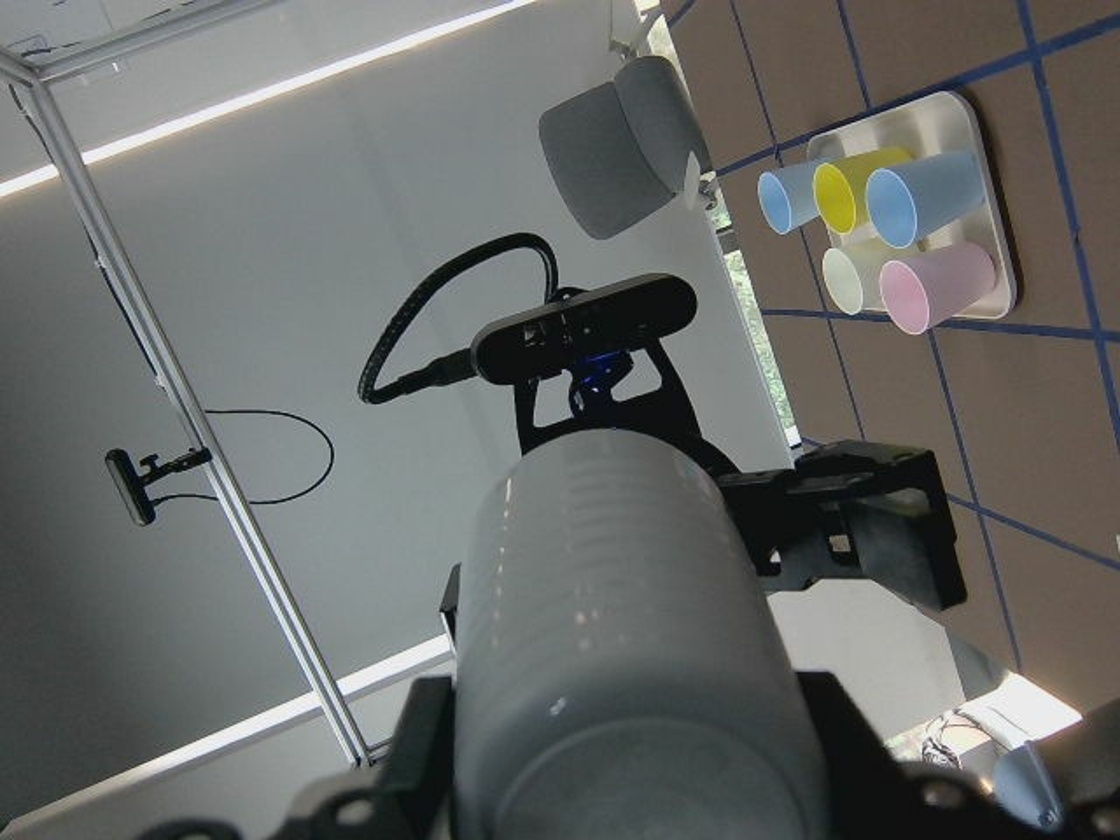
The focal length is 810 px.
relative to the IKEA cup located at <916, 196>, is the rod located at <172, 380> left or right in the picture?
Answer: left
Considering only the image's vertical axis, to reach the rod located at <172, 380>, which way does the IKEA cup located at <916, 196> need to move?
Answer: down
Does the IKEA cup located at <916, 196> come in narrower than 4.8 centimeters?
Answer: nope
Answer farther or closer: relative to the camera, which way must the rod located at <172, 380> move to reach the IKEA cup located at <916, 196>?
Answer: closer
